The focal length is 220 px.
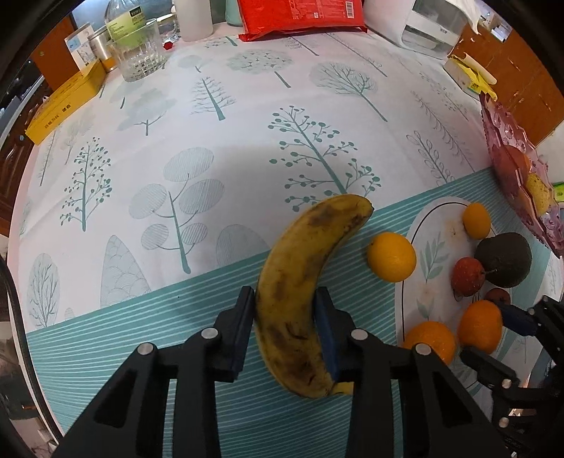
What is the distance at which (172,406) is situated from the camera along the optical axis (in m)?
0.107

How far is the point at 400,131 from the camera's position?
0.187 metres

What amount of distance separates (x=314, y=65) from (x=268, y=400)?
352 millimetres

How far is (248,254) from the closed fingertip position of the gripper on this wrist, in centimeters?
3.4

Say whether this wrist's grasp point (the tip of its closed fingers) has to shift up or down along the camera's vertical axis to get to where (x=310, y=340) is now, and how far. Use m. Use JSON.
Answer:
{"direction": "down", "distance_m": 0.018}

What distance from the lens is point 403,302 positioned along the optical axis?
138 millimetres

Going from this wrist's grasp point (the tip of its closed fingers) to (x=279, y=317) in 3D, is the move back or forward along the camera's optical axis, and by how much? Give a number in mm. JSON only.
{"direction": "back", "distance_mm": 27}

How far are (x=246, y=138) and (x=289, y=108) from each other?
0.057 m

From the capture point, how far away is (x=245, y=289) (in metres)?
0.113

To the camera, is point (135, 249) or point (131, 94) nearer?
point (135, 249)

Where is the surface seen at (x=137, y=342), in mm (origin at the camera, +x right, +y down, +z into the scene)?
(-104, 75, 119)

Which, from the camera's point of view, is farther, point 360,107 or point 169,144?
point 360,107

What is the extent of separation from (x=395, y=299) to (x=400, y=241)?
0.046m

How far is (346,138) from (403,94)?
157mm

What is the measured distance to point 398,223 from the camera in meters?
0.155

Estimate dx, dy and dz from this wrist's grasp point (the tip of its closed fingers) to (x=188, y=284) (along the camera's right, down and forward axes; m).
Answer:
(-0.061, -0.004, 0.004)

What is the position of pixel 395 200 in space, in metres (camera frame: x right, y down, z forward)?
(0.096, -0.032, 0.161)

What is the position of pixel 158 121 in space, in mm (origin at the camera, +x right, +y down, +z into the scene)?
(-127, -122, 175)

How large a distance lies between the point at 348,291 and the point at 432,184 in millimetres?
141

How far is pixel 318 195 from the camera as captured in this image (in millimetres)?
157

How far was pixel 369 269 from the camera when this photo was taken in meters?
0.144

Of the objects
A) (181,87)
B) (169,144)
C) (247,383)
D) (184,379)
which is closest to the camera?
(184,379)

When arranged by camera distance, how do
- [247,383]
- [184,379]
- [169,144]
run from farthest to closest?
[169,144], [247,383], [184,379]

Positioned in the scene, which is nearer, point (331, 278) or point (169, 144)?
point (331, 278)

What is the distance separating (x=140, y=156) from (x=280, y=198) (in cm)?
14.0

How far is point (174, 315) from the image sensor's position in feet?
0.418

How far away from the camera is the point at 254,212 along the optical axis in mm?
151
